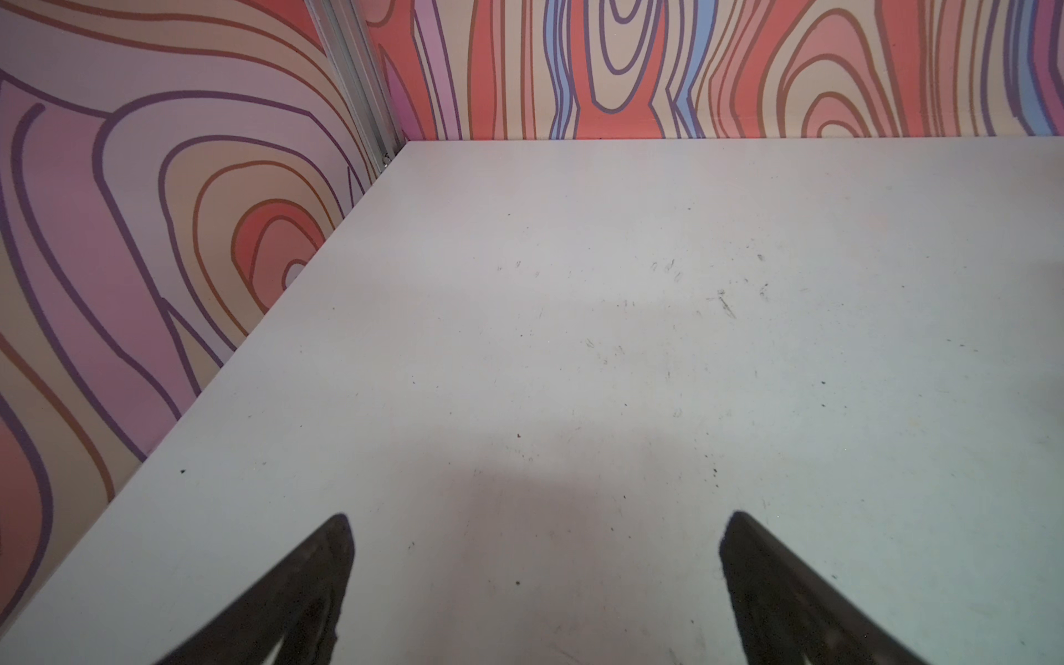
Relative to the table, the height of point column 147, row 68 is 0.128 meters.
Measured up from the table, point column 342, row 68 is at 0.075 meters.
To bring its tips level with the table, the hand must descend 0.074 meters.
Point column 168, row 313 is 0.018 meters above the table.
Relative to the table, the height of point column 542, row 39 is 0.083 meters.
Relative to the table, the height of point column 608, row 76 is 0.050 meters.
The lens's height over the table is 0.177 meters.
